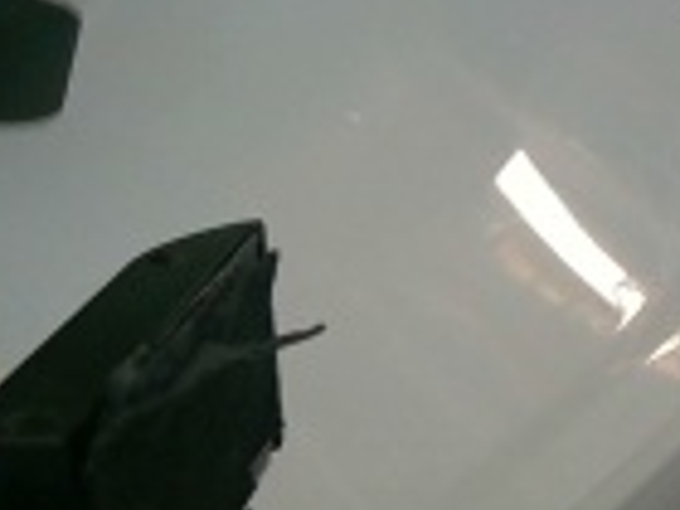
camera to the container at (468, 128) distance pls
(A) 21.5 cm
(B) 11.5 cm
A
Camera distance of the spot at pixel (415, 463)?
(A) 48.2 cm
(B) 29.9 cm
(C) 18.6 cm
C
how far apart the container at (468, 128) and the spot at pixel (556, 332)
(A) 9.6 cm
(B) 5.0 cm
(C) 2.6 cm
B
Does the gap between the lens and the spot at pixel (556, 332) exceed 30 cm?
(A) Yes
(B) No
B
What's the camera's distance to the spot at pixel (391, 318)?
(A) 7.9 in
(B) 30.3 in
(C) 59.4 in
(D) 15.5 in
A
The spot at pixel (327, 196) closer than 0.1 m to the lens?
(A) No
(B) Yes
A
